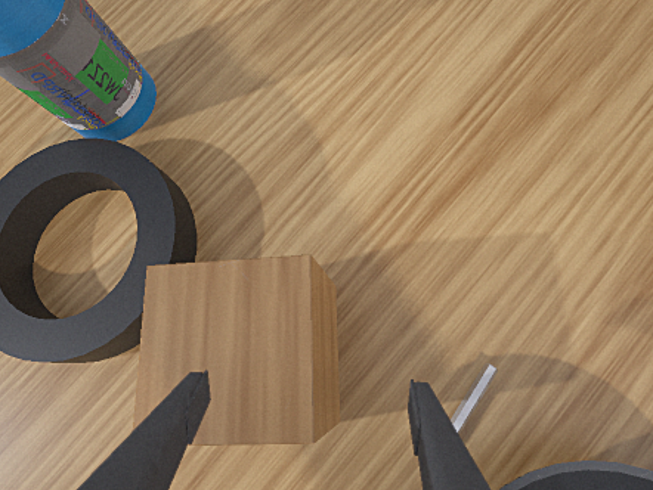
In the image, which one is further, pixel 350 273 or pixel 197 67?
pixel 197 67

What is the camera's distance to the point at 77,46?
20.8 centimetres

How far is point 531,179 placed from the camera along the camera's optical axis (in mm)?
217

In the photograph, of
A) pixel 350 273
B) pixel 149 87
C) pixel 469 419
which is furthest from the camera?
pixel 149 87

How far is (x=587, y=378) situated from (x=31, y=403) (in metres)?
0.266

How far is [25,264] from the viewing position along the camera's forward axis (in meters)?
0.245

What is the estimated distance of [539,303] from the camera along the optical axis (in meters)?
0.201

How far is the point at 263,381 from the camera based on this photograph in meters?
0.150

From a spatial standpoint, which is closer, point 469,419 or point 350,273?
point 469,419

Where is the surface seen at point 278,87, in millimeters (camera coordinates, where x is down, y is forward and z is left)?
(-91, 256, 27)

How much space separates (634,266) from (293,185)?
169mm

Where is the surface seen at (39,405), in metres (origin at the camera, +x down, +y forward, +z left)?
(0.081, 0.228, 0.144)

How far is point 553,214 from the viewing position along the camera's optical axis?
21.1cm

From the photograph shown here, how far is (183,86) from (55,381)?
0.177 m

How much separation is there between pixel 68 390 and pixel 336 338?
0.456 feet

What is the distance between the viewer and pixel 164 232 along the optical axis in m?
0.215

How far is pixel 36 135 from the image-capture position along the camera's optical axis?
275 millimetres
